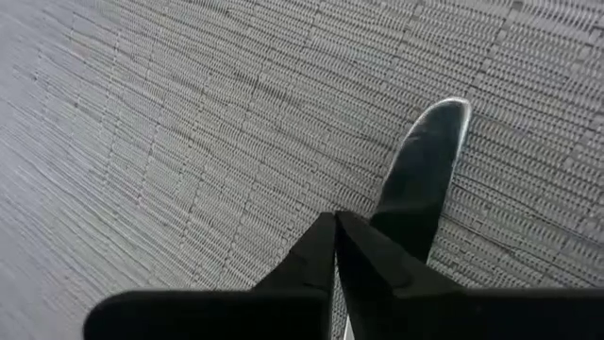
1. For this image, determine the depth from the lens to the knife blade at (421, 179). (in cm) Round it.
10 centimeters
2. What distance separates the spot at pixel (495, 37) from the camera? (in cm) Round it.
9 centimeters
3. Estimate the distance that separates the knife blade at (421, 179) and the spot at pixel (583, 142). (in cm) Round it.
4 centimeters
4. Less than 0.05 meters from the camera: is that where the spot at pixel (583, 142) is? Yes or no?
no
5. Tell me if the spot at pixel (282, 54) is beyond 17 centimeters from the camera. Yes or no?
no
